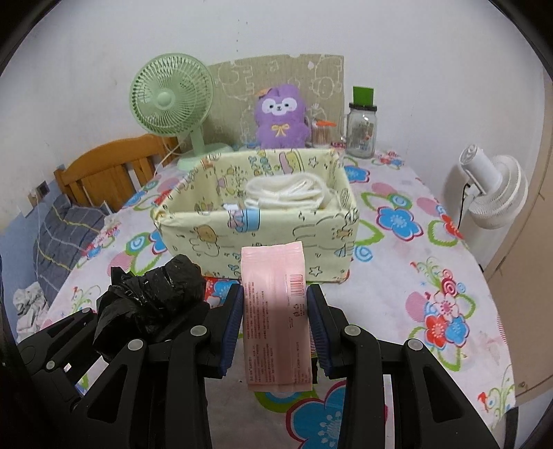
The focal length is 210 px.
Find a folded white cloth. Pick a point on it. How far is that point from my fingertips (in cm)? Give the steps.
Where the fingertips would meet: pixel (276, 295), depth ≈ 12.9 cm
Folded white cloth: pixel (294, 193), depth ≈ 17.2 cm
Forward = object depth - fingertip depth = 17.2 - 12.9 = 4.3 cm
Right of the fingertips ≈ 1.5 cm
Down from the fingertips ≈ -7.2 cm
Total distance = √(forward² + right² + down²) = √(4.3² + 1.5² + (-7.2)²) = 8.5 cm
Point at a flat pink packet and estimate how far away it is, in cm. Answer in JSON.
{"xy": [275, 311], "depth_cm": 11.4}
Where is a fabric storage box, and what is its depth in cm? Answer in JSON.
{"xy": [256, 221], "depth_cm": 17.1}
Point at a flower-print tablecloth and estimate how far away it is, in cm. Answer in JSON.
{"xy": [432, 276], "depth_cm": 21.2}
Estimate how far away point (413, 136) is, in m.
0.534
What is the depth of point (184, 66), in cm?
31.4
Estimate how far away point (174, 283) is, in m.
0.111
